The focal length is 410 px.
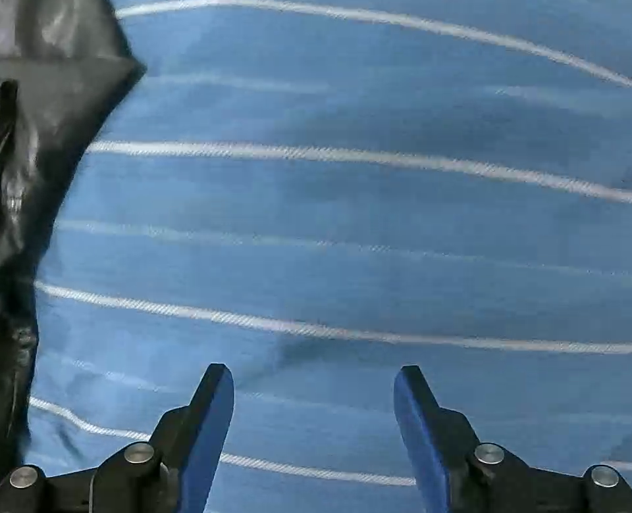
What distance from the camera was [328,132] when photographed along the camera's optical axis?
0.126 meters

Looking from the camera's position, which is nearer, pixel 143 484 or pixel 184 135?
pixel 143 484

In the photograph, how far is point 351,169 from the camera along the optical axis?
0.128 metres

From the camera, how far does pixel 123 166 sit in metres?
0.139

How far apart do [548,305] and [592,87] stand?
82 mm

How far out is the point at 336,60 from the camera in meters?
0.123

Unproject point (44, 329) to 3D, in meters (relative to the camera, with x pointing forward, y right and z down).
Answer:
(0.154, -0.125, 0.033)

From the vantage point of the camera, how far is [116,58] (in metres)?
0.133

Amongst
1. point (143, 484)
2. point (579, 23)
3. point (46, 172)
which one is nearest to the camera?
point (143, 484)

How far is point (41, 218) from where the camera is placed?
14.7 centimetres

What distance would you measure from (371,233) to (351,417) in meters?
0.068

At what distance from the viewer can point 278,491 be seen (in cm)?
15.0

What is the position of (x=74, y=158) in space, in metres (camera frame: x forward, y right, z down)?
(0.142, -0.099, -0.041)

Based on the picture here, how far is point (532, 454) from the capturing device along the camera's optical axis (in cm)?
13.6

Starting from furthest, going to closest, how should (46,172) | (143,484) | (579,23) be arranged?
(46,172)
(579,23)
(143,484)

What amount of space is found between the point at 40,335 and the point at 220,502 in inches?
4.51

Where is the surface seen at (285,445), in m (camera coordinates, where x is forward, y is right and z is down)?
(0.146, -0.012, 0.074)

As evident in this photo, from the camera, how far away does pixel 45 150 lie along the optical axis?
0.456ft

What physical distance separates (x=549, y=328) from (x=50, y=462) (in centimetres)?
24.7

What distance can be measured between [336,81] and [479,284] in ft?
0.270

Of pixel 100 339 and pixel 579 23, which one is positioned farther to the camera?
pixel 100 339

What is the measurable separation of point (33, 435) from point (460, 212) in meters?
0.232
